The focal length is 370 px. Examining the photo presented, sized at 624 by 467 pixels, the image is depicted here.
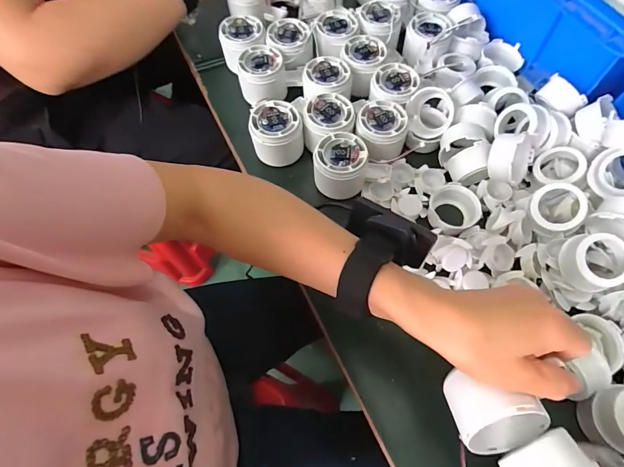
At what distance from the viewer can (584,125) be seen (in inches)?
15.49

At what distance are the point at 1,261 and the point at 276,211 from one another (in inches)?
6.18

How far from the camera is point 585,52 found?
0.405 m

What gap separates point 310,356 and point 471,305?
0.886 m

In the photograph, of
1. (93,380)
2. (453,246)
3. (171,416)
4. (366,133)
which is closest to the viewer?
(93,380)

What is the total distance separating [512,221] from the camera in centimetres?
36.5

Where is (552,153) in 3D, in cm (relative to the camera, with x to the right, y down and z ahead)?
(26.5, -8.8, 39.4)

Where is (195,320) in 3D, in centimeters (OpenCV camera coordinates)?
(-10.5, 7.9, 33.8)

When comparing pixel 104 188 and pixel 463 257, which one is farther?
pixel 463 257

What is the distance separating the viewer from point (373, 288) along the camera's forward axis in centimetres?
24.5

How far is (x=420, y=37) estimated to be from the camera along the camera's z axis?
470 mm

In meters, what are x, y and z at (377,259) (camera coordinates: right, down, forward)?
(0.046, 0.018, 0.251)

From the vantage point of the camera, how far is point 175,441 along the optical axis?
23.6 cm

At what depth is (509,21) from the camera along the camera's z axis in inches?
19.18

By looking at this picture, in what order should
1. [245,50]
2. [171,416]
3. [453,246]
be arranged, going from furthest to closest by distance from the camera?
[245,50] → [453,246] → [171,416]

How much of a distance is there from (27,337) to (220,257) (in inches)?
36.06

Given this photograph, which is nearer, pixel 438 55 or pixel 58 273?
pixel 58 273

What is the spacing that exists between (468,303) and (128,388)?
0.703 feet

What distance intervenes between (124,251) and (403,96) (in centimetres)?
33.6

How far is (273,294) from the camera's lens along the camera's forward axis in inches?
23.70

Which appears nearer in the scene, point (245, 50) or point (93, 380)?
point (93, 380)

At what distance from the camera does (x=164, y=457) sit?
0.227 metres

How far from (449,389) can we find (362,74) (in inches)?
14.39
